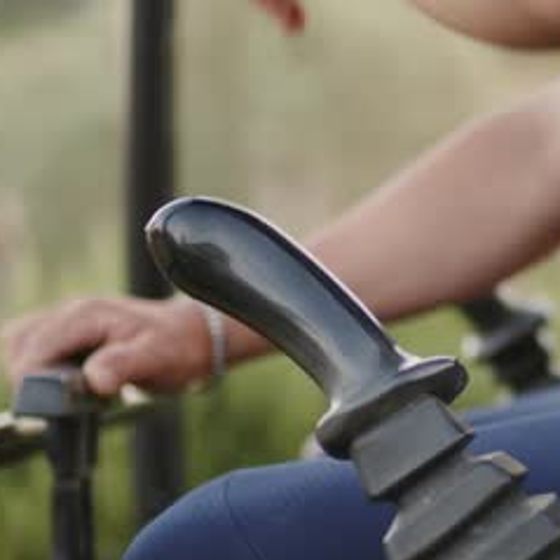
**Question:** what's the gap in depth from the spot at (340, 350) to the vertical metal post at (73, 544)
**Answer:** 1.6 feet

**Question:** Which has more distance from the camera: the spot at (120, 380) or the black rubber lever grip at (296, 312)?
**Answer:** the spot at (120, 380)

**Question:** How far does the spot at (535, 24) lie from the point of view of this shot?
**Answer:** 4.1 feet

**Question:** Check whether the distance from the camera to the spot at (1, 436) is below 2.3 feet. Return a boolean.
**Answer:** false

